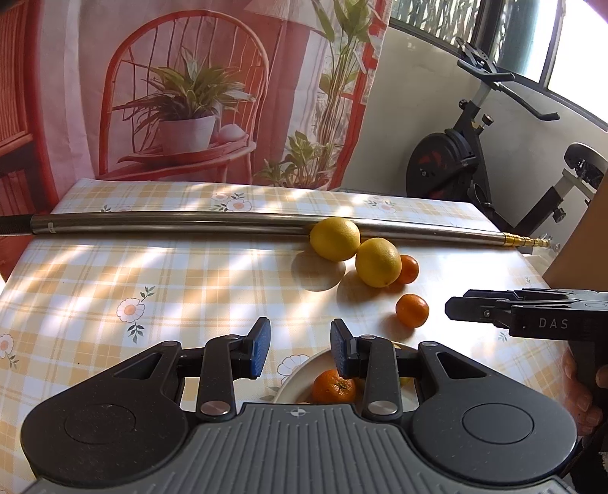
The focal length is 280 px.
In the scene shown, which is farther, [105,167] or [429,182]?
[429,182]

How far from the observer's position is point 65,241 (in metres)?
0.285

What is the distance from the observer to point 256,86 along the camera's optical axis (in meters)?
0.603

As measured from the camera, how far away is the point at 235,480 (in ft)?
0.126

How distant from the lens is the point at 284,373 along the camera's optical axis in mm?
233

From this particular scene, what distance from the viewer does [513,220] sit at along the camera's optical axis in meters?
1.067

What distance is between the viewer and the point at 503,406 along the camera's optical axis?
5.0 centimetres

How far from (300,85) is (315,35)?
15.9cm

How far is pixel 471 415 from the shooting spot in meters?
0.050

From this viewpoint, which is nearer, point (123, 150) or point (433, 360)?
point (433, 360)

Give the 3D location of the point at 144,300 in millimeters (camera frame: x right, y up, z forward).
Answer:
(-157, -44, 258)

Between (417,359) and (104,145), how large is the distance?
1.987 feet

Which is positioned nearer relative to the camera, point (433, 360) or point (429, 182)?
point (433, 360)

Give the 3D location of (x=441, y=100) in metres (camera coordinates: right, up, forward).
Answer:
(0.794, 0.875, 1.266)

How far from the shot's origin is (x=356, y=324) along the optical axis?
289 mm

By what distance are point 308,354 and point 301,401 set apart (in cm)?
5.6

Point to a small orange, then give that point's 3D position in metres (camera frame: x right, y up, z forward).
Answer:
(334, 385), at (0.027, -0.097, 0.199)

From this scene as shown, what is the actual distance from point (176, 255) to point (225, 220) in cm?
7.4
